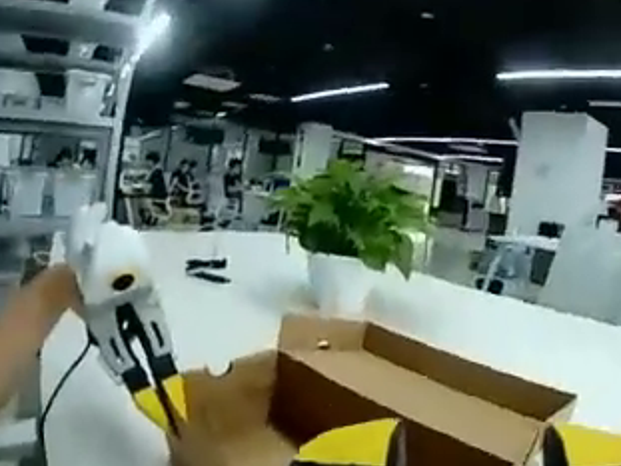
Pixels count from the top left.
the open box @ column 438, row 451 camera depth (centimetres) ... 29.4
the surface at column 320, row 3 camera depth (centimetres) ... 339.7
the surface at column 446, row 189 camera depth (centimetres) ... 517.7
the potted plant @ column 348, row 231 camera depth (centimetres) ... 85.5
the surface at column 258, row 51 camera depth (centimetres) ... 476.7
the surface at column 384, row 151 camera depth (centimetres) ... 548.0
